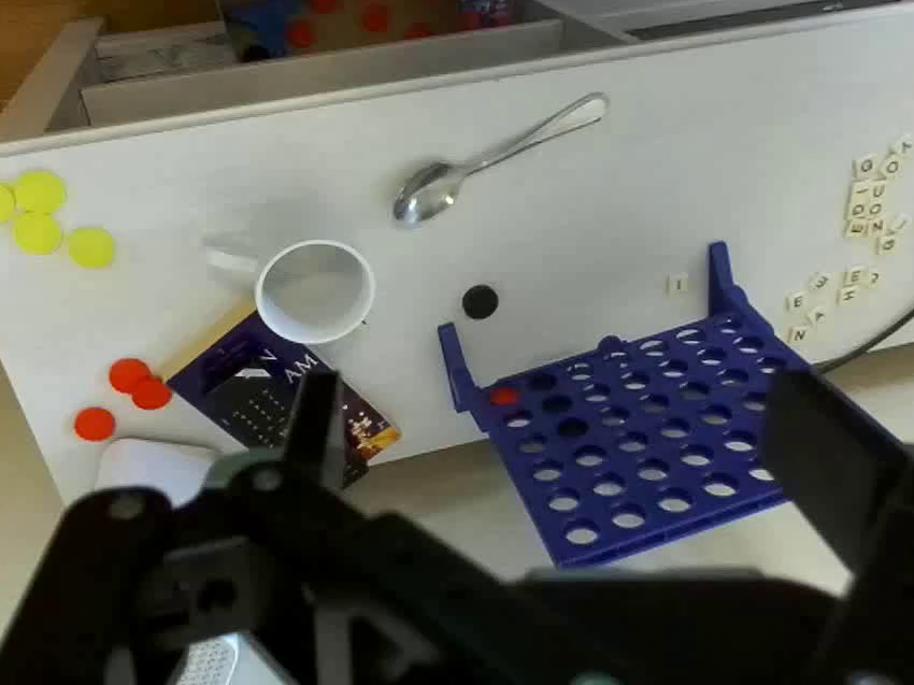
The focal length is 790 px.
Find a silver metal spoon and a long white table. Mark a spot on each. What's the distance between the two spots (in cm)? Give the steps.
Silver metal spoon: pixel (474, 166), depth ~ 62.6 cm
Long white table: pixel (684, 158), depth ~ 67.1 cm
Offset in the image plane ~ 18.2 cm
Depth offset = 67.1 - 62.6 = 4.5 cm
Total distance = sqrt(offset in the image plane**2 + depth offset**2) = sqrt(18.2**2 + 4.5**2) = 18.7 cm
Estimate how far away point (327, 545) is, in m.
0.093
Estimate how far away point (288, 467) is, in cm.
11.9
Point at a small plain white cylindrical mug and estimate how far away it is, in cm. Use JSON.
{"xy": [315, 289], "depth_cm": 60.6}
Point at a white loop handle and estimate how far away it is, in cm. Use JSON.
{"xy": [232, 260], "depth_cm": 54.4}
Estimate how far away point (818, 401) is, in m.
0.141
